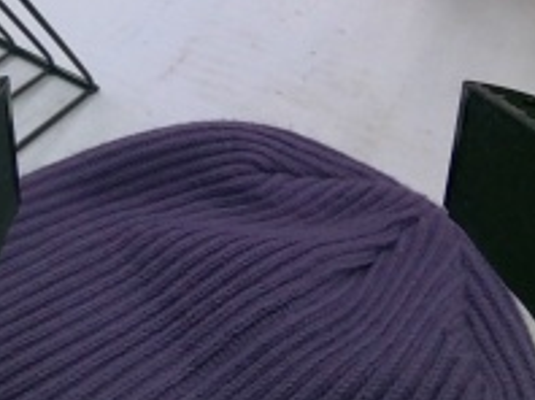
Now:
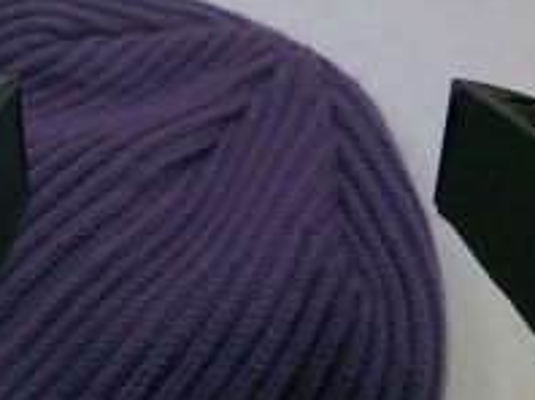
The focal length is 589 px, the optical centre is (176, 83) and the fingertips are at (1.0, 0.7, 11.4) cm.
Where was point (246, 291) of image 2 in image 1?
[399, 363]
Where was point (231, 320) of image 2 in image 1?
[388, 379]
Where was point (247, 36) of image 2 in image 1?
[397, 192]
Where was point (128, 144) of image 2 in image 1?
[311, 250]
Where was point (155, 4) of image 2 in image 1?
[328, 158]
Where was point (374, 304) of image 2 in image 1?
[495, 396]
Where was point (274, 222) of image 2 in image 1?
[418, 323]
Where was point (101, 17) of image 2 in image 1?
[289, 161]
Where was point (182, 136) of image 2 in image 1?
[349, 253]
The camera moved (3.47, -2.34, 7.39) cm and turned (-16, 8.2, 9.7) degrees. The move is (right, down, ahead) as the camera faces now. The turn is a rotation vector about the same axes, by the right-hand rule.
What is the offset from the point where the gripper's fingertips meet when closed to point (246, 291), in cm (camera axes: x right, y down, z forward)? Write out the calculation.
In image 1: (399, 363)
Lens distortion: small
With the camera's turn undone = (399, 363) rotated by (16, -8.2, -9.7) degrees = (319, 145)
Disparity in y = 145 − 291 = -146 px
Pixels from centre = 145 − 83 = 62 px
Depth = (focal length × move down − pixels from centre × move ahead) / disparity = (589 × (-2.34) − 62 × 7.39) / (-146) = (-1378.26 − 458.18) / (-146) = -1836.44 / (-146) = 12.6 cm
Right of the camera = (x − centre x) × depth / focal length = (246 − 176) × 12.6 / 589 = 1.5 cm
Down from the camera = (y − centre y) × depth / focal length = (291 − 83) × 12.6 / 589 = 4.4 cm
From the fingertips = (right, down, depth) − fingertips = (1.5, 4.4, 12.6) − (1.0, 0.7, 11.4) = (0.5, 3.7, 1.2) cm
Would the fingertips close on that exact spot? no
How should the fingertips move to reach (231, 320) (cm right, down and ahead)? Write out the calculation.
In image 1: (388, 379)
Lens distortion: small
With the camera's turn undone = (388, 379) rotated by (16, -8.2, -9.7) degrees = (311, 160)
Disparity in y = 160 − 320 = -160 px
Pixels from centre = 160 − 83 = 77 px
Depth = (focal length × move down − pixels from centre × move ahead) / disparity = (589 × (-2.34) − 77 × 7.39) / (-160) = (-1378.26 − 569.03) / (-160) = -1947.29 / (-160) = 12.2 cm
Right of the camera = (x − centre x) × depth / focal length = (231 − 176) × 12.2 / 589 = 1.1 cm
Down from the camera = (y − centre y) × depth / focal length = (320 − 83) × 12.2 / 589 = 4.9 cm
From the fingertips = (right, down, depth) − fingertips = (1.1, 4.9, 12.2) − (1.0, 0.7, 11.4) = (0.1, 4.2, 0.8) cm
Would the fingertips close on that exact spot? no
